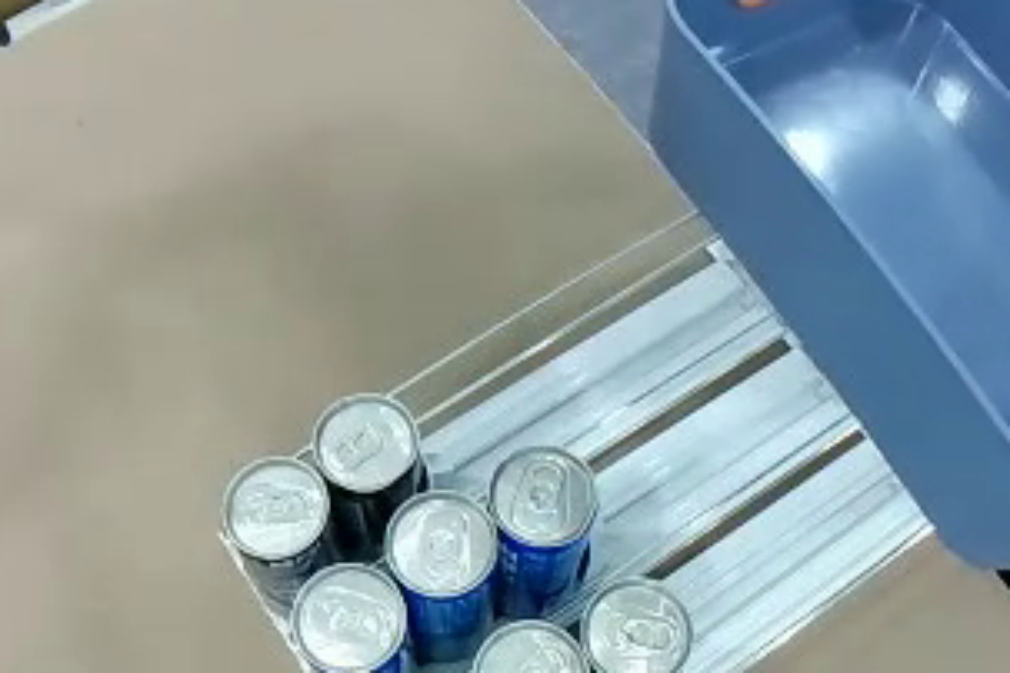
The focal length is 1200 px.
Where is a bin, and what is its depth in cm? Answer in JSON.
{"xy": [968, 181], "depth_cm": 53.2}
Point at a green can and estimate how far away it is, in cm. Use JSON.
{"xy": [635, 631], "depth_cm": 53.7}
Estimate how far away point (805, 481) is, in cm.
71.5
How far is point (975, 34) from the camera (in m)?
0.537
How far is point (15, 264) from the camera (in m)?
0.737
